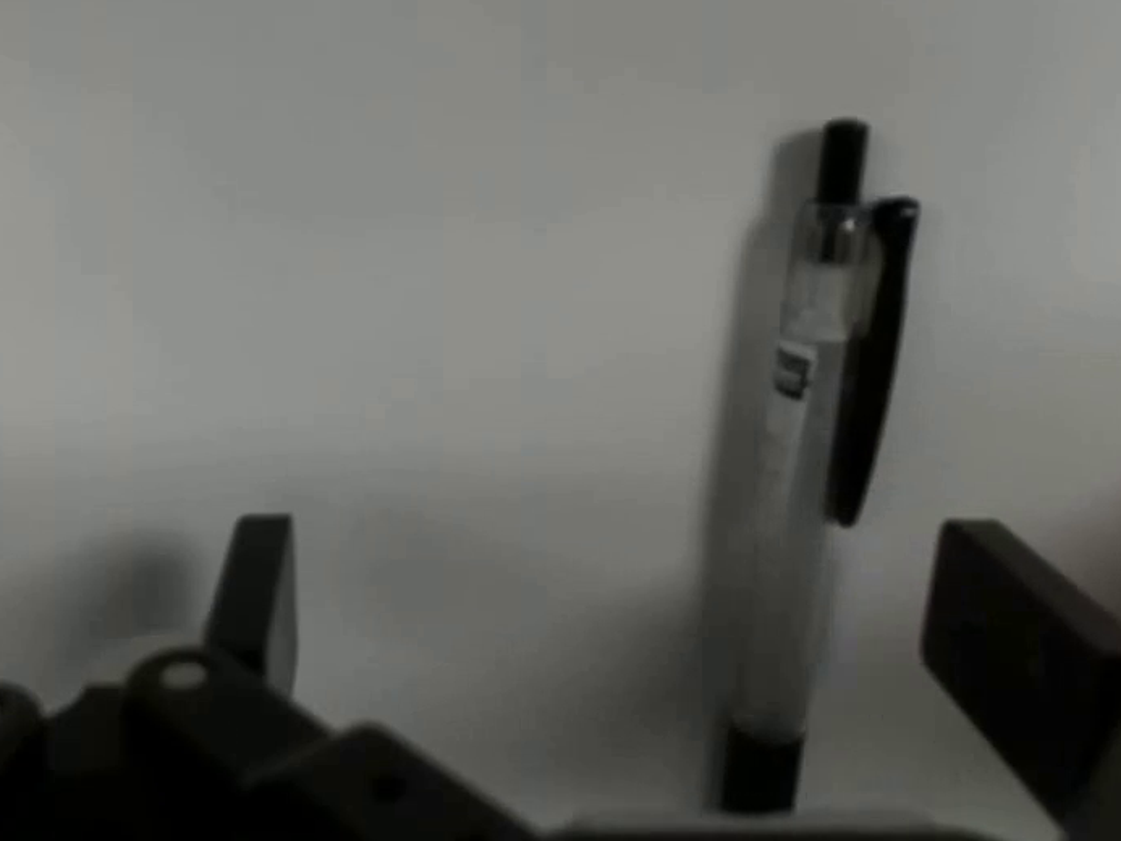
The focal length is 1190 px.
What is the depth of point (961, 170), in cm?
15.6
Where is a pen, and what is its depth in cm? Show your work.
Location: (848, 266)
Opposite edges: (756, 457), (870, 483)
Size in the image = sqrt((870 - 756)^2 + (483 - 457)^2) = 117 px
Actual size: about 1.6 cm
Depth = focal length * actual size / size in the image = 1190 * 1.6 / 117 = 16.3 cm
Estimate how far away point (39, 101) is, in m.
0.154
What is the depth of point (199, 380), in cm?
16.7
